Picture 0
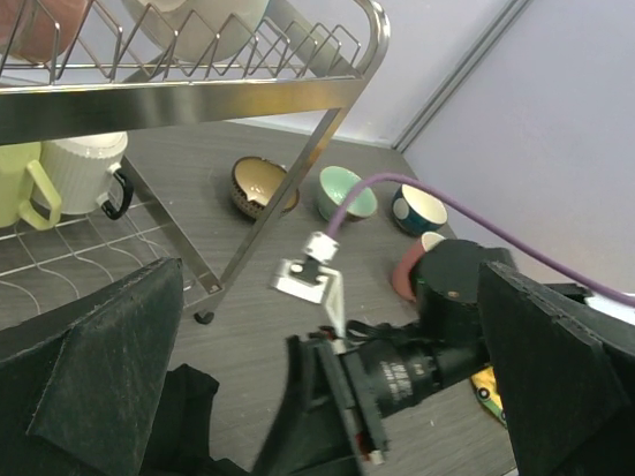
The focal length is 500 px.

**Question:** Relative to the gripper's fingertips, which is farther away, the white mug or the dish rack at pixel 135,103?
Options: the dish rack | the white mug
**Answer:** the white mug

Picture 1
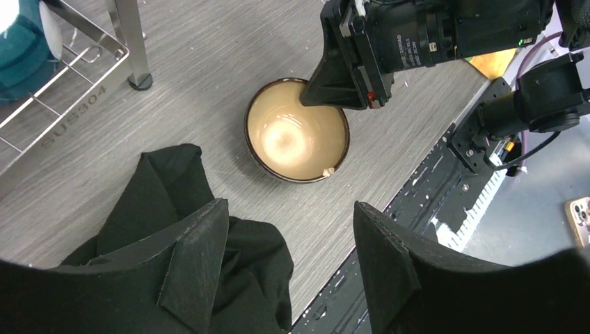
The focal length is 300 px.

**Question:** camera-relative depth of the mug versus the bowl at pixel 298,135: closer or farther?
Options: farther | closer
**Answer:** closer

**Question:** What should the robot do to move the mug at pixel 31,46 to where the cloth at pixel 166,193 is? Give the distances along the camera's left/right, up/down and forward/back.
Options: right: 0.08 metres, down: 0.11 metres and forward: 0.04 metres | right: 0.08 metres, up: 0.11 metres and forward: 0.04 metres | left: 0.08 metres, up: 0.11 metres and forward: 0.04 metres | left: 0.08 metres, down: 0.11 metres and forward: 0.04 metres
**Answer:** right: 0.08 metres, down: 0.11 metres and forward: 0.04 metres

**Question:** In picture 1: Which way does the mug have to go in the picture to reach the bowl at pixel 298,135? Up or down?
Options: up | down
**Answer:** down

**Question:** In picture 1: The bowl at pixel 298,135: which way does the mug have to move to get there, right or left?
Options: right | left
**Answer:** right

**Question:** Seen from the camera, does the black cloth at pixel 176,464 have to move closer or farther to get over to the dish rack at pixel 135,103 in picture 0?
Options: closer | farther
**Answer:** closer

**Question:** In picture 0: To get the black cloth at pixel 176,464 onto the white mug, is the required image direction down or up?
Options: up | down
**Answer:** up

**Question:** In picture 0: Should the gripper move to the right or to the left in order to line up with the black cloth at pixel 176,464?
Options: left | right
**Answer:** left

